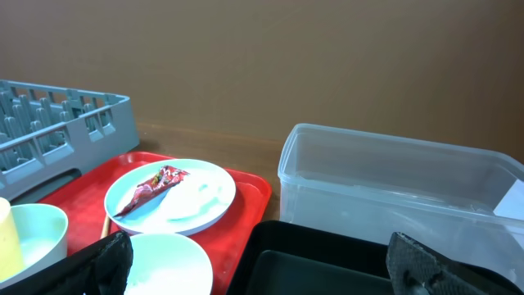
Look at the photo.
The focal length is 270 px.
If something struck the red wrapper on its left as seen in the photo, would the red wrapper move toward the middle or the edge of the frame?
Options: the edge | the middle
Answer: the middle
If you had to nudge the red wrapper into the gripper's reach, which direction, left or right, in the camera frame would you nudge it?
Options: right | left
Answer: right
